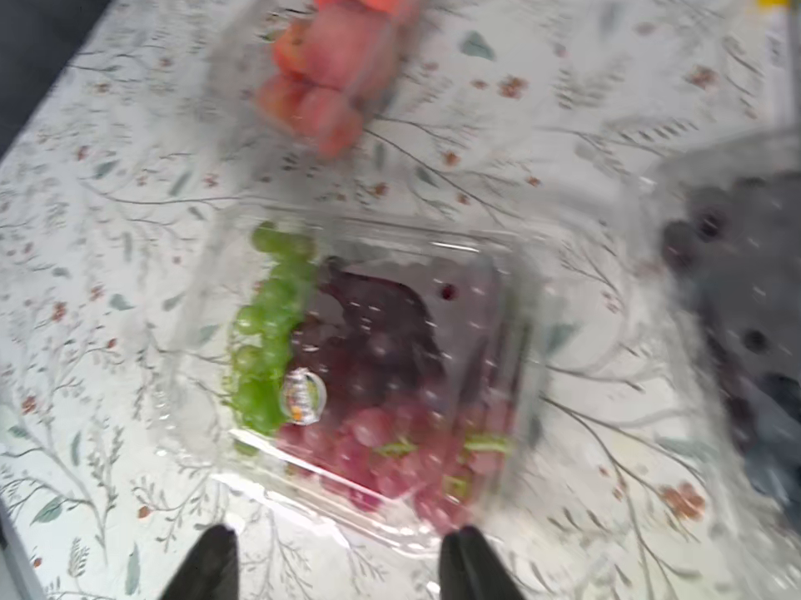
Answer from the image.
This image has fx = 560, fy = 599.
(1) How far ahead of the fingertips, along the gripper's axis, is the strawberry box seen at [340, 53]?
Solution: 0.338 m.
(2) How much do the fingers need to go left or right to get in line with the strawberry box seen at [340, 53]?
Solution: Left 0.009 m.
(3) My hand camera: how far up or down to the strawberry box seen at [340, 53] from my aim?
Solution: Up 0.023 m.
